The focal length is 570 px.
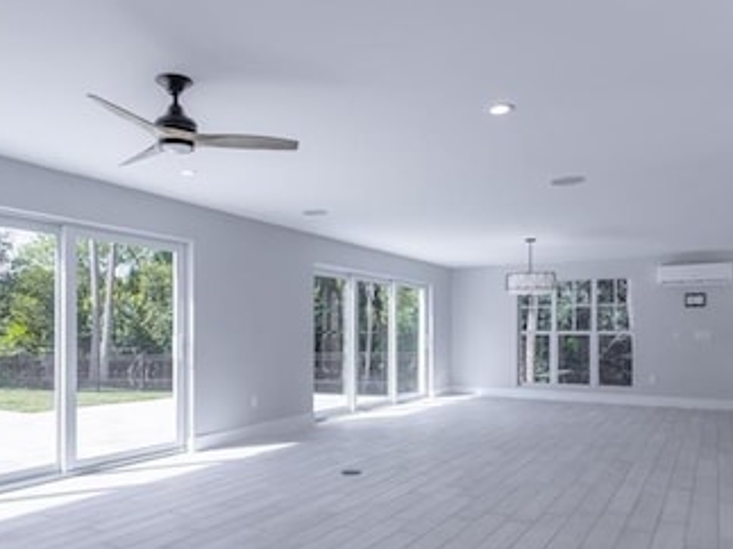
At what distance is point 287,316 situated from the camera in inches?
284

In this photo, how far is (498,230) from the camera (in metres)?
7.66

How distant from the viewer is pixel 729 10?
2.60 m

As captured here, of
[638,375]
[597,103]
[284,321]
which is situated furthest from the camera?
[638,375]

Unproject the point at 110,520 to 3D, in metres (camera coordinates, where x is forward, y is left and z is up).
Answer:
(3.48, 1.69, -1.63)

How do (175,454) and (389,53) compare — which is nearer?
(389,53)

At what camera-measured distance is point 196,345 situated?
5851mm

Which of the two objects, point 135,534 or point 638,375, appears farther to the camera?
point 638,375

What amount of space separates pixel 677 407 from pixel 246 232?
7.65 m

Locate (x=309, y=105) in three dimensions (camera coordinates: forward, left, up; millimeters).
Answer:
(3510, 351, 967)

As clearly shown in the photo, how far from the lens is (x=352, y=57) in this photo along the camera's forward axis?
2942 millimetres

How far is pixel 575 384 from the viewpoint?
1062 centimetres

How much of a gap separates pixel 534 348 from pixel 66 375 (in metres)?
8.56

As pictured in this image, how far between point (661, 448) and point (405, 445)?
2732 mm

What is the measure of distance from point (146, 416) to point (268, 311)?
195 centimetres

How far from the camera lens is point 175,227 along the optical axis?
18.9ft

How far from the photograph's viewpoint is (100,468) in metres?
4.87

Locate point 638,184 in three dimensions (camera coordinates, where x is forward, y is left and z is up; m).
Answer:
(5.42, -2.43, 0.75)

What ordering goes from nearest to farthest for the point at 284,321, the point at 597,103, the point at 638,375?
the point at 597,103 < the point at 284,321 < the point at 638,375

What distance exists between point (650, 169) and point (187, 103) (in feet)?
12.1

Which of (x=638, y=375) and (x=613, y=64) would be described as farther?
(x=638, y=375)

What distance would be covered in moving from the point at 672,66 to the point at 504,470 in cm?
337

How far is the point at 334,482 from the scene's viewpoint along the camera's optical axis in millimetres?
4508
